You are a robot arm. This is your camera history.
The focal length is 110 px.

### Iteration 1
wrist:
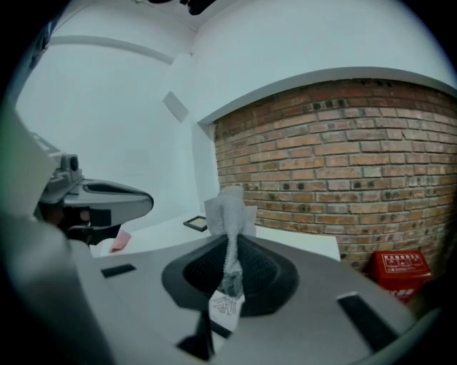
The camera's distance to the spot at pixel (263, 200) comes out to 25.5 in.
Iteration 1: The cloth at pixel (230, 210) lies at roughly 4.4 in from the camera.

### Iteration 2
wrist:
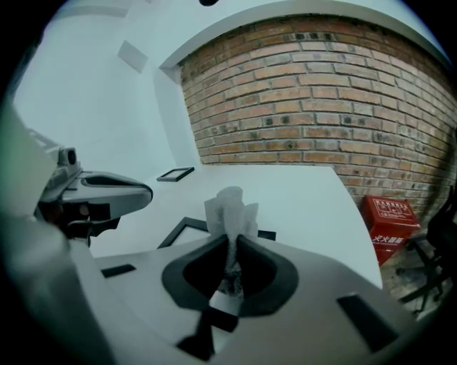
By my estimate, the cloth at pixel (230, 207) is 4.6 in from the camera.
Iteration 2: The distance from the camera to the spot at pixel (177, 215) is 8.0 in.
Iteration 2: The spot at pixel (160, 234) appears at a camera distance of 6.3 in.
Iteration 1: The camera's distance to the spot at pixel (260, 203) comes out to 25.9 in.
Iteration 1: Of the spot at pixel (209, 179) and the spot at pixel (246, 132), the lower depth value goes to the spot at pixel (246, 132).
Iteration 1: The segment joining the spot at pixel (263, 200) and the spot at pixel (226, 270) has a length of 23.2 in.
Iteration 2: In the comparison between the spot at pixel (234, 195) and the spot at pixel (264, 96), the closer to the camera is the spot at pixel (234, 195).
